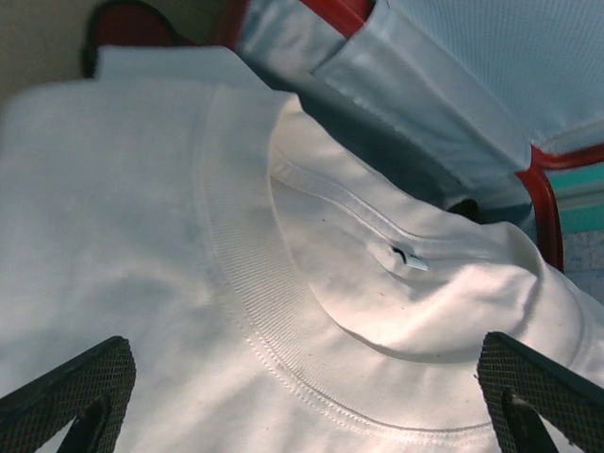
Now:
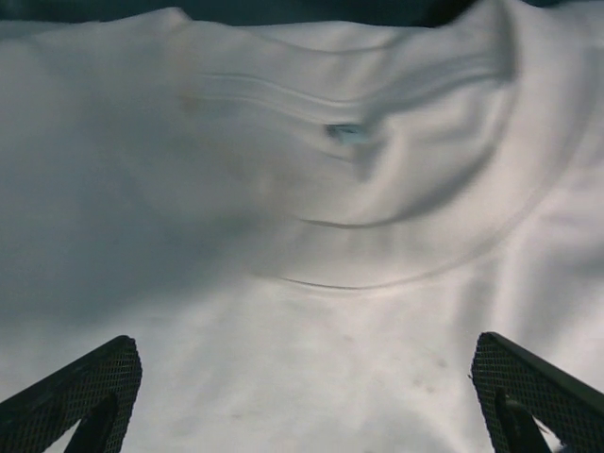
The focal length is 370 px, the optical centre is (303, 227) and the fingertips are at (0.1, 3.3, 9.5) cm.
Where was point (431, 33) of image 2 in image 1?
[470, 221]
